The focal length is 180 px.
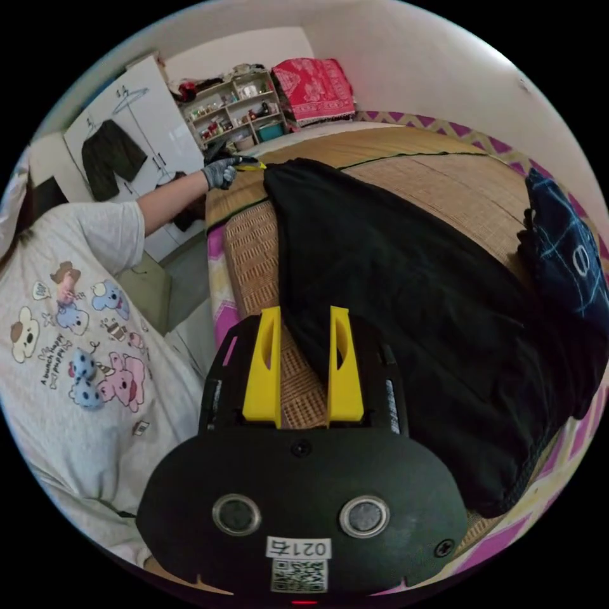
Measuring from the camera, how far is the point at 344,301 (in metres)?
0.275

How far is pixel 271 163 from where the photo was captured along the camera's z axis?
82.6 centimetres

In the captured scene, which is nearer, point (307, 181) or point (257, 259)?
point (257, 259)

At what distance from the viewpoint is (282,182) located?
58.2 centimetres

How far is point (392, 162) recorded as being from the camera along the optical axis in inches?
22.29

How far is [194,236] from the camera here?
7.349 ft

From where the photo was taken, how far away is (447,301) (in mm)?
226

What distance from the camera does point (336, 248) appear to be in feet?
1.099

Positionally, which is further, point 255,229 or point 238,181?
point 238,181

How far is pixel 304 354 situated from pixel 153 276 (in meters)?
2.374

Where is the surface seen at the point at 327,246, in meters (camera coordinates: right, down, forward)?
(0.042, -0.125, 0.345)

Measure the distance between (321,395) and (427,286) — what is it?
0.233 metres

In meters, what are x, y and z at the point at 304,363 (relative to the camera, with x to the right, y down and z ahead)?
(-0.003, 0.080, 0.255)

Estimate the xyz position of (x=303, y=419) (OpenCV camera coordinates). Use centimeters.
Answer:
(-0.4, 14.8, 21.5)

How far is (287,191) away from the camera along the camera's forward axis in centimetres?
52.2

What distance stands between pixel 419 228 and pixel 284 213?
33.8 cm

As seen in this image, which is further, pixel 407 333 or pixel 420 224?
pixel 420 224

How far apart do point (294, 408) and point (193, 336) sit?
44.2 cm

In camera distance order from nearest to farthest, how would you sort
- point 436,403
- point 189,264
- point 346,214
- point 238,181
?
point 436,403
point 346,214
point 238,181
point 189,264

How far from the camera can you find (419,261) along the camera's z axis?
0.278 metres

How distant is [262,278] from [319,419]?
10.90 inches

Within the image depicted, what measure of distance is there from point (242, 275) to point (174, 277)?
2474 mm

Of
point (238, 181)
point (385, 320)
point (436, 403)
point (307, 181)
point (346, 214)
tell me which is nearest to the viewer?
point (436, 403)
